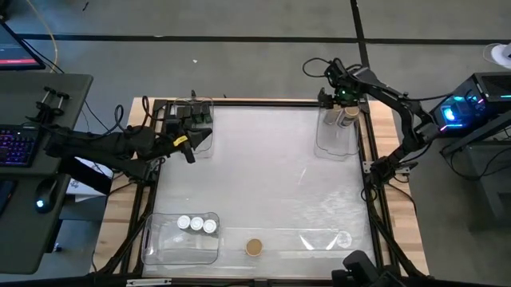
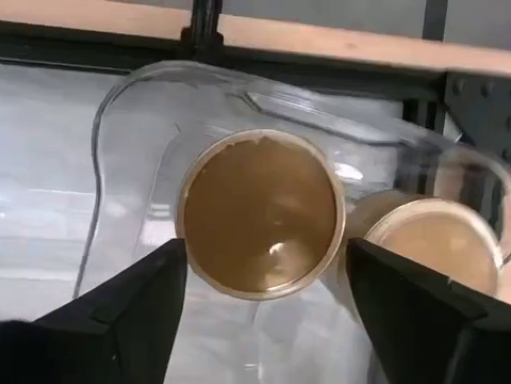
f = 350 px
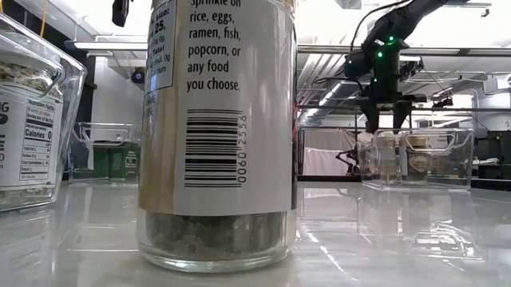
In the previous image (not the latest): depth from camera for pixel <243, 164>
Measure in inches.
4.6
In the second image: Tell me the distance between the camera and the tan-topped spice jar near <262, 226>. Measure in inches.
4.7
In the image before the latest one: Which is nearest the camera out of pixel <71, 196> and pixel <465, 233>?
pixel <465, 233>
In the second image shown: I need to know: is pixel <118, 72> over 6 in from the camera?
yes
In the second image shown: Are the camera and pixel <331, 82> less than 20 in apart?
yes
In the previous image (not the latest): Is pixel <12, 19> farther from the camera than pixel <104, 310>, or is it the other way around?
pixel <12, 19>
